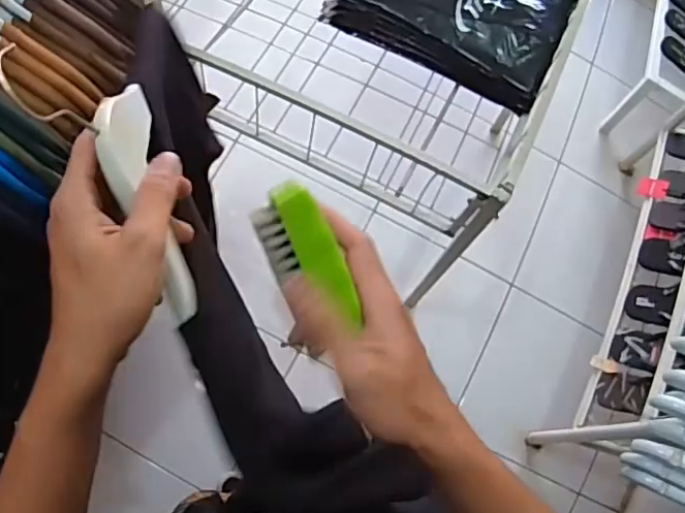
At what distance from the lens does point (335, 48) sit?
3.768 feet

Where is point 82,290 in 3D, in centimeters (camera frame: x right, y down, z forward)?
(-13.3, 1.8, 30.7)

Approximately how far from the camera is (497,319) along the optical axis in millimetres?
1531

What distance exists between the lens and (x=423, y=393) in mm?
355

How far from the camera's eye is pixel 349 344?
0.348 m

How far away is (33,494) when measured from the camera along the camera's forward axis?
0.295 m

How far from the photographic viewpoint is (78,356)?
11.91 inches

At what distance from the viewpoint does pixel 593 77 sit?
1.783 meters

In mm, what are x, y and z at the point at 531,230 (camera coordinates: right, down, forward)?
(488, -67, 1597)

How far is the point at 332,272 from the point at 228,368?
9.9 cm

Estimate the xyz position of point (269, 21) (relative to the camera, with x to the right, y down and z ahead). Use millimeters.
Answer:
(-134, -452, 1162)

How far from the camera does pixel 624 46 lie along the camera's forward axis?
5.903 feet

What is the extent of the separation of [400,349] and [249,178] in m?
1.178

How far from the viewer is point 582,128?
169.7 cm
